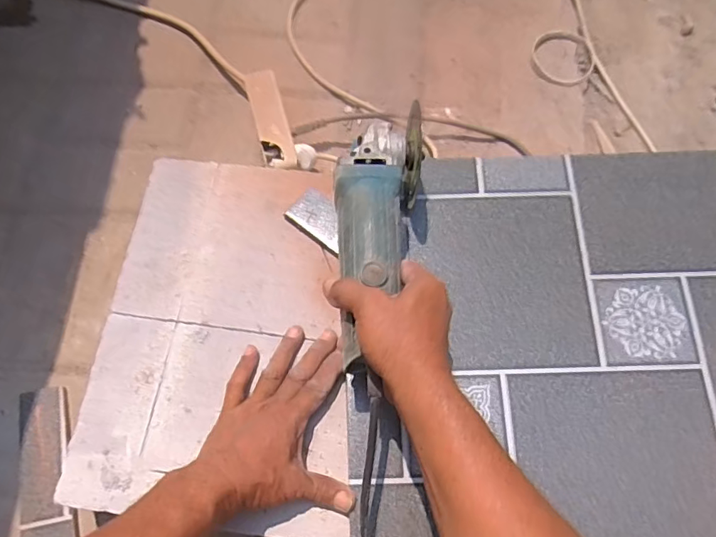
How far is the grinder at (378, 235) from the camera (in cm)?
48.1
